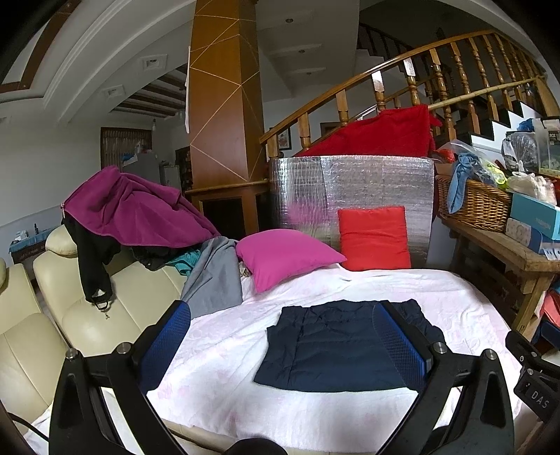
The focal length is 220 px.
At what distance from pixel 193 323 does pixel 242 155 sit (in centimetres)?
86.1

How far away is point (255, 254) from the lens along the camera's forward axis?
86.1cm

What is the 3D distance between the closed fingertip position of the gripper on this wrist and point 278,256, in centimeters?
70.6

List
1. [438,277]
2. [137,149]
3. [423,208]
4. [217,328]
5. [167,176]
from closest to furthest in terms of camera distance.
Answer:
1. [217,328]
2. [438,277]
3. [423,208]
4. [137,149]
5. [167,176]

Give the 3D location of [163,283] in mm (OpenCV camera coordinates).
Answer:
(-449, 173, 738)

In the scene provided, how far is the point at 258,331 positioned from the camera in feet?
2.092

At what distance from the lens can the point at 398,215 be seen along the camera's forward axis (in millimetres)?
1106

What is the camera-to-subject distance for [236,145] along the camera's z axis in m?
1.078

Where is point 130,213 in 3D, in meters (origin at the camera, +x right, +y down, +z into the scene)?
(-0.533, -0.090, 0.629)

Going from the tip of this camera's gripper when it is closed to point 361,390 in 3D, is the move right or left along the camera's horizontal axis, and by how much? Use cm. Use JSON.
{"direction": "right", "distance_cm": 18.6}

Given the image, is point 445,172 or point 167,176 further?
point 167,176

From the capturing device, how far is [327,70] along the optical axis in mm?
3152

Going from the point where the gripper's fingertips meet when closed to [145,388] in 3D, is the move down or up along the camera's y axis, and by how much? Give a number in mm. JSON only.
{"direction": "down", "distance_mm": 23}

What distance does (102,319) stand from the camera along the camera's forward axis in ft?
1.493

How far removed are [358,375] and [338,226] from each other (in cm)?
98.9

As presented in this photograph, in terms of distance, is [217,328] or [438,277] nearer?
[217,328]

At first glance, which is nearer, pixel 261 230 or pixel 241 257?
pixel 241 257

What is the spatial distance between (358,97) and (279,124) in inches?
139.10

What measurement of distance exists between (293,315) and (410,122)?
1.235 meters

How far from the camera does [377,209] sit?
3.804ft

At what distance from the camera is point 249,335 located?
626mm

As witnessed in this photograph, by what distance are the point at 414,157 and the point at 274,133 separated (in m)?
0.870

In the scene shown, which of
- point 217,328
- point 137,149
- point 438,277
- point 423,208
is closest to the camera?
point 217,328

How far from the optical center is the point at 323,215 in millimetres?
1286

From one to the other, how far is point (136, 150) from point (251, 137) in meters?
3.849

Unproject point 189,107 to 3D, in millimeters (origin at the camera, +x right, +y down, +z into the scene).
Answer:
(-555, -811, 1062)

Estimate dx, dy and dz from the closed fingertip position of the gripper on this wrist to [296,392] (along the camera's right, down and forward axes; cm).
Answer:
(4.1, 32.3, 27.7)
